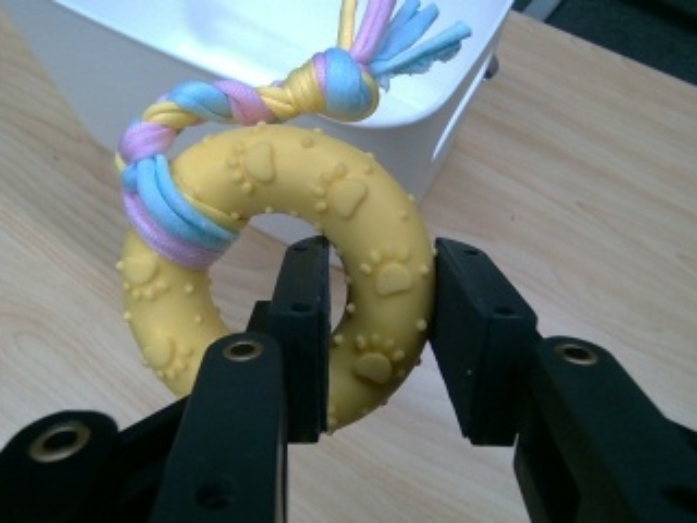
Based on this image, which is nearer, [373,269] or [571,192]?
[373,269]

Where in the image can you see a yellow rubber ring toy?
[297, 197]

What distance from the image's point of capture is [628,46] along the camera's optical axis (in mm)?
1292

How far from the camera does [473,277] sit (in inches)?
3.37

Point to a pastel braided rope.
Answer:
(319, 88)

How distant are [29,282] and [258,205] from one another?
28.0 cm

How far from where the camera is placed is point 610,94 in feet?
1.30

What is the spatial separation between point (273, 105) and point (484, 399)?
7.5 cm

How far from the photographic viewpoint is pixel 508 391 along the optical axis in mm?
77

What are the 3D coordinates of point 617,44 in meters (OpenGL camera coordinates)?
(0.735, 0.593, -1.293)

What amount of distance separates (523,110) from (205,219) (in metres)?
0.35

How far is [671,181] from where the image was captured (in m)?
0.36

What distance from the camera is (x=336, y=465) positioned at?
10.29 inches

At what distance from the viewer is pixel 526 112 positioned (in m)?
0.38

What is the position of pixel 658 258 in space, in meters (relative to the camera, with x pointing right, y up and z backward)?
(0.215, 0.002, -0.328)

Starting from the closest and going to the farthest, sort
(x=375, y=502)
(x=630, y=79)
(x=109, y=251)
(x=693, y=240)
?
(x=375, y=502) → (x=109, y=251) → (x=693, y=240) → (x=630, y=79)

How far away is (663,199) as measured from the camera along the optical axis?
350 mm

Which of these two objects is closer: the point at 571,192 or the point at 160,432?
the point at 160,432

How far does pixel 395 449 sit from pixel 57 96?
0.36 meters
